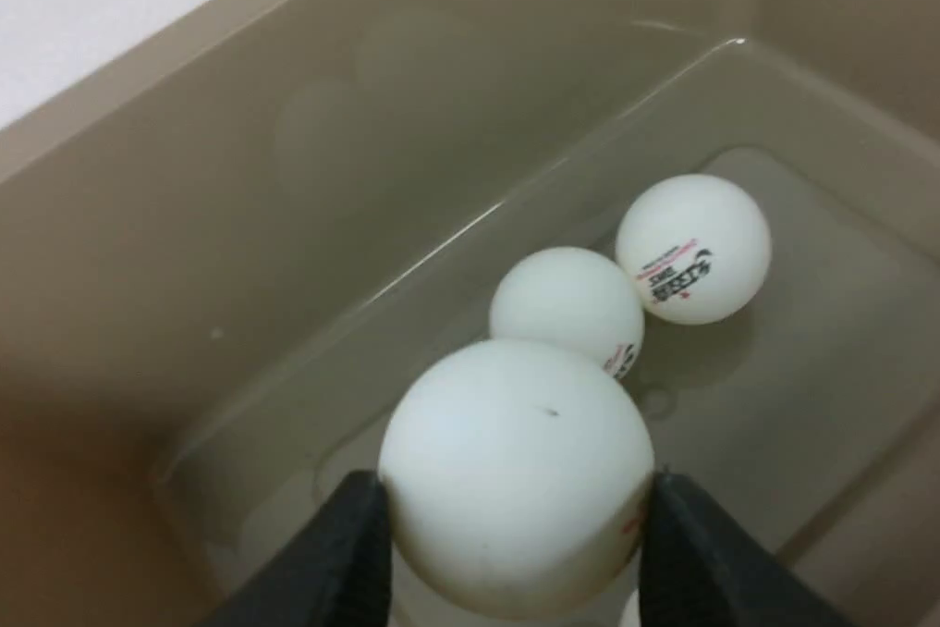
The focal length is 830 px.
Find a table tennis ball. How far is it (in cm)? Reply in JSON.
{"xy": [516, 461], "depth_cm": 10.9}
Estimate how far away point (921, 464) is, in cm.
22.1
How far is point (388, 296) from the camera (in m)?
0.27
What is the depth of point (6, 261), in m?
0.18
